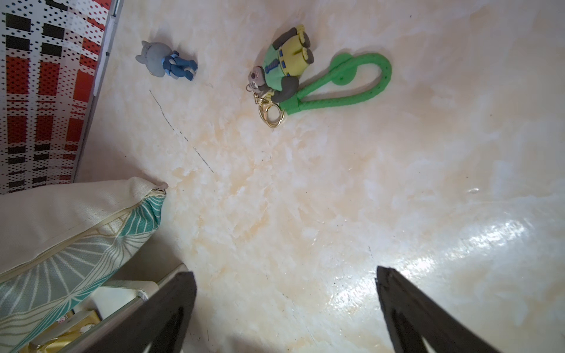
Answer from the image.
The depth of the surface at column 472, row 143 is 14 centimetres.
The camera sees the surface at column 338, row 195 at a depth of 19 centimetres.
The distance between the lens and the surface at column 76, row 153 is 48 centimetres.
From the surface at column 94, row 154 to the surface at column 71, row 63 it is 15 centimetres.
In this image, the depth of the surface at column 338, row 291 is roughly 21 centimetres.
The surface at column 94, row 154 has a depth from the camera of 39 centimetres.
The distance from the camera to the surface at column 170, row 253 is 34 centimetres.
